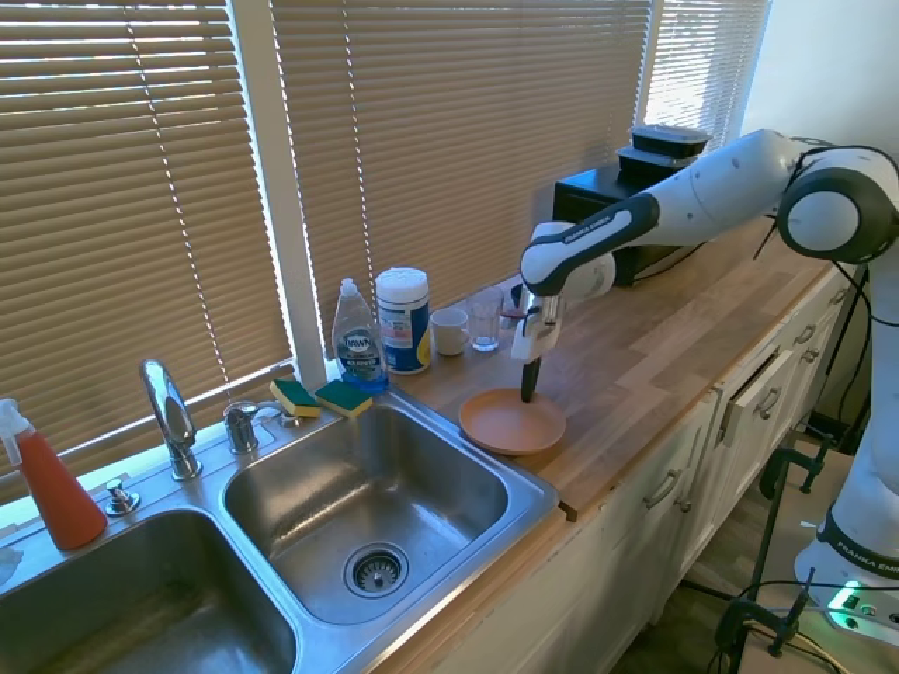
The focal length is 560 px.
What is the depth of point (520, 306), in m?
1.070
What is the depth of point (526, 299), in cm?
105.3
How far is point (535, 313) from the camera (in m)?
1.041
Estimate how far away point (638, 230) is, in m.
0.801
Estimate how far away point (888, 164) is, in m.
0.661
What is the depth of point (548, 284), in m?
0.907
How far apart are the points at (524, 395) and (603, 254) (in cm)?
36.2
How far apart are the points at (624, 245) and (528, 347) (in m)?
0.258
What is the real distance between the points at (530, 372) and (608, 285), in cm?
22.8
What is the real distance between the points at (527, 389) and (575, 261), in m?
0.322
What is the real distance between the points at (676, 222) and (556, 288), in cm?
20.6
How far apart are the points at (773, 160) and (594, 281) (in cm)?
32.3
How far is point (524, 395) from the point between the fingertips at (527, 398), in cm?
1.4
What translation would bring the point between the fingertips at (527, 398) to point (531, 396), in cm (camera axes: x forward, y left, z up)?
-1.3, -0.7, 0.4
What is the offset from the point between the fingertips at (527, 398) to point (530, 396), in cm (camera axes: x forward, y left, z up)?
-1.5, -0.3, 0.4
